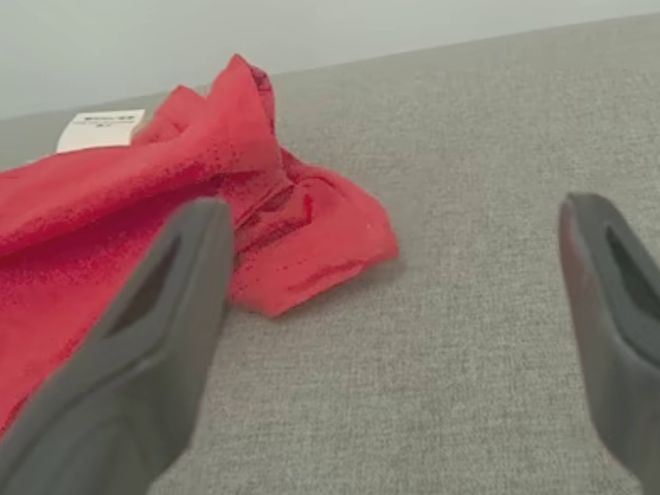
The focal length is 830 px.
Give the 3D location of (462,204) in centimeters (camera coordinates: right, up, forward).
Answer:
(4.9, 1.6, 30.1)

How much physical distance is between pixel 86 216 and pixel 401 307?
0.107 meters

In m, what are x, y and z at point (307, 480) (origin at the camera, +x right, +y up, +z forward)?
(-0.005, -0.060, 0.221)

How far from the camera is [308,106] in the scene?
413 mm

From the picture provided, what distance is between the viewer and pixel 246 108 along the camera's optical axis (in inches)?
10.91

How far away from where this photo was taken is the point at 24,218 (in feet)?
0.919

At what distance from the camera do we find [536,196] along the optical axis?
293 mm

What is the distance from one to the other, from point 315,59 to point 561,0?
0.634 feet

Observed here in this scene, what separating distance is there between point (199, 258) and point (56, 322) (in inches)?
7.19

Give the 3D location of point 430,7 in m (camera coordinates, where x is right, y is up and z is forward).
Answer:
(0.075, 0.180, 0.604)

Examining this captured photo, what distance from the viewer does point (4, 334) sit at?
271 mm

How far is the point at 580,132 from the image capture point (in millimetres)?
325

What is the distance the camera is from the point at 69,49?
67.6 centimetres

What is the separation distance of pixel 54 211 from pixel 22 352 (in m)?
0.046

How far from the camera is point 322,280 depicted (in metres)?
0.261

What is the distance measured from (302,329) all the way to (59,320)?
0.076m

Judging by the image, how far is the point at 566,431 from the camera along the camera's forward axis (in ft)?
0.691
